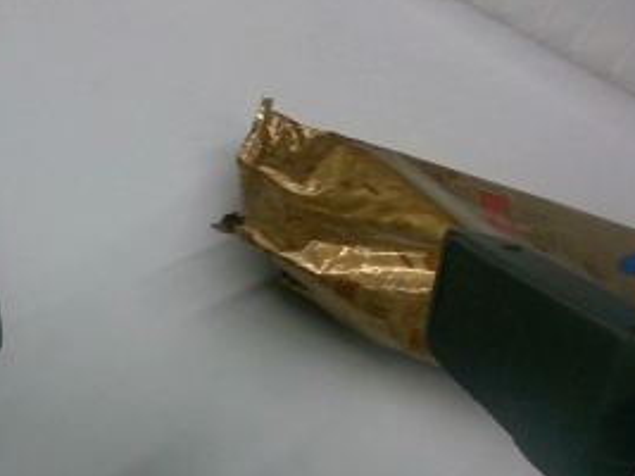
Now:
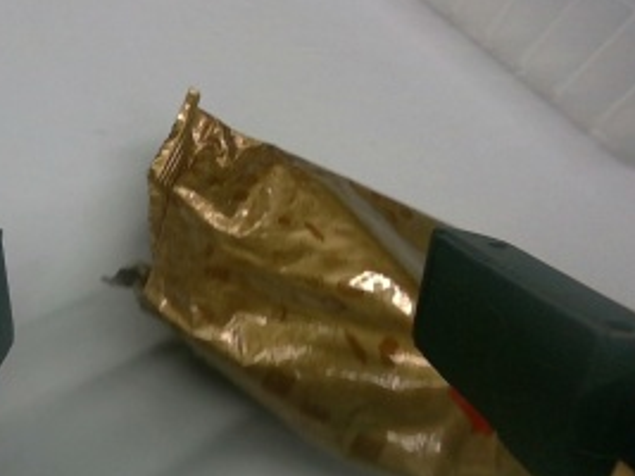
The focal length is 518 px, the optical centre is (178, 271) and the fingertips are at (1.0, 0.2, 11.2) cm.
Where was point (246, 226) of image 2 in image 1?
[316, 189]
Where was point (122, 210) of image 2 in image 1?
[217, 193]
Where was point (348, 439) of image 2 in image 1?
[406, 333]
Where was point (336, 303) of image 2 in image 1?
[390, 234]
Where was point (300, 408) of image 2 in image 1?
[365, 309]
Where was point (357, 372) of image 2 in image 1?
[410, 281]
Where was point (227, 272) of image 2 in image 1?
[302, 218]
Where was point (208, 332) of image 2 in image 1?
[290, 254]
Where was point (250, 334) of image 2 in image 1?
[323, 254]
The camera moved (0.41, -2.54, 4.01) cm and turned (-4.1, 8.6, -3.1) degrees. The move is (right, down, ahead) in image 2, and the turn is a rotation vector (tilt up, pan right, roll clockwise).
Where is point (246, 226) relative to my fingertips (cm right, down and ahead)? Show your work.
In image 1: (316, 189)
Lens distortion: small
Corrected for the turn = (316, 189) rotated by (4.1, -8.6, 3.1) degrees = (242, 159)
Disparity in y = 159 - 226 = -67 px
Pixels from centre = 159 - 271 = -112 px
Depth = (focal length * move down - pixels from centre * move ahead) / disparity = (518 * (-2.54) - (-112) * 4.01) / (-67) = (-1315.72 - (-449.12)) / (-67) = -866.6 / (-67) = 12.9 cm
Right of the camera = (x - centre x) * depth / focal length = (246 - 178) * 12.9 / 518 = 1.7 cm
Down from the camera = (y - centre y) * depth / focal length = (226 - 271) * 12.9 / 518 = -1.1 cm
Offset = (right, down, depth) - fingertips = (1.7, -1.1, 12.9) - (1.0, 0.2, 11.2) = (0.7, -1.3, 1.7) cm
Is that point where the fingertips would close? no
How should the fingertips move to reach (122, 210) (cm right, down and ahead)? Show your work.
In image 1: (217, 193)
Lens distortion: small
Corrected for the turn = (217, 193) rotated by (4.1, -8.6, 3.1) degrees = (144, 155)
Disparity in y = 155 - 210 = -55 px
Pixels from centre = 155 - 271 = -116 px
Depth = (focal length * move down - pixels from centre * move ahead) / disparity = (518 * (-2.54) - (-116) * 4.01) / (-55) = (-1315.72 - (-465.16)) / (-55) = -850.56 / (-55) = 15.5 cm
Right of the camera = (x - centre x) * depth / focal length = (122 - 178) * 15.5 / 518 = -1.7 cm
Down from the camera = (y - centre y) * depth / focal length = (210 - 271) * 15.5 / 518 = -1.8 cm
Offset = (right, down, depth) - fingertips = (-1.7, -1.8, 15.5) - (1.0, 0.2, 11.2) = (-2.7, -2.0, 4.3) cm
Is that point where the fingertips would close? no
